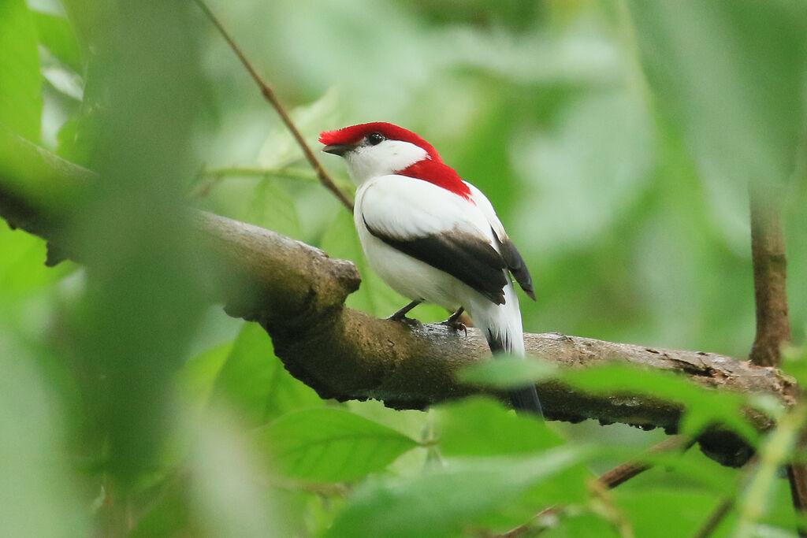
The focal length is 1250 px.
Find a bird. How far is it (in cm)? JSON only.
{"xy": [435, 235], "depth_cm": 52.9}
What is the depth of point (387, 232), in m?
0.537
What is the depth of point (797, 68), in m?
0.232
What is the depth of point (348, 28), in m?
0.571
